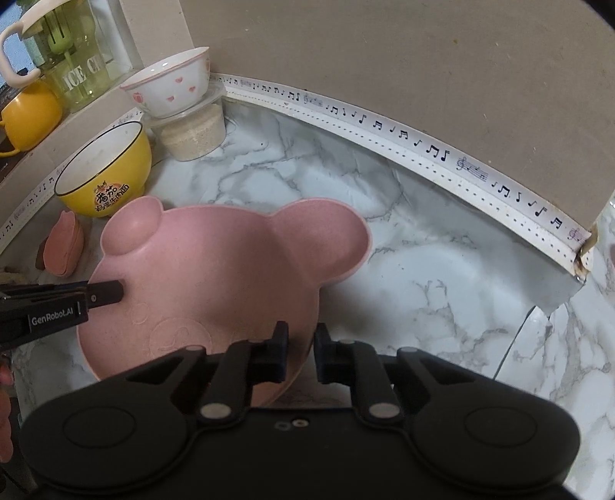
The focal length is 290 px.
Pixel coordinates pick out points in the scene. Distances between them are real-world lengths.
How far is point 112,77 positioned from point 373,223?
40.9 cm

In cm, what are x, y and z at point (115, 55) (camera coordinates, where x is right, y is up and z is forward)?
(-29.7, 32.7, 29.0)

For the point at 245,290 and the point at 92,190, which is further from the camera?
the point at 92,190

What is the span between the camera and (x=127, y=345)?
169 mm

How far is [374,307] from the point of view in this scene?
0.186 meters

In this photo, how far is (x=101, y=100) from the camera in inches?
10.41

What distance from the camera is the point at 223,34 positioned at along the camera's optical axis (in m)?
0.244

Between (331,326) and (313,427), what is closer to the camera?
(313,427)

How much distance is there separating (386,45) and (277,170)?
0.554ft

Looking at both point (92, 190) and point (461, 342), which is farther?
point (92, 190)

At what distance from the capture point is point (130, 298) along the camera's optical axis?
0.191 meters

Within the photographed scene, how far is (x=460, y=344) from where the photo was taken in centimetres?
16.1

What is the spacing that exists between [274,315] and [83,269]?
24.3 centimetres

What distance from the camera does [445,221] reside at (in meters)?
0.192

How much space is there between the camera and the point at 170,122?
0.872ft

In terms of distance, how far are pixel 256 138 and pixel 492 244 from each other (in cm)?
27.9

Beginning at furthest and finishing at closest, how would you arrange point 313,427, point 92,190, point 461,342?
1. point 92,190
2. point 461,342
3. point 313,427

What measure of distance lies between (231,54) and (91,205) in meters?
0.231

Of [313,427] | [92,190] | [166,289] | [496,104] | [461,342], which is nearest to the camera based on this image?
[313,427]

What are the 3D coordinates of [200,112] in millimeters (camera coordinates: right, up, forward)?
(-117, 171, 283)

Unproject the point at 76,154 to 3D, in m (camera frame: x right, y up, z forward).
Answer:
(-0.294, 0.139, 0.267)

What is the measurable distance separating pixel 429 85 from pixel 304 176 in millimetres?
153

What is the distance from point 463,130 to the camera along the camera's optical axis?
5.74 inches
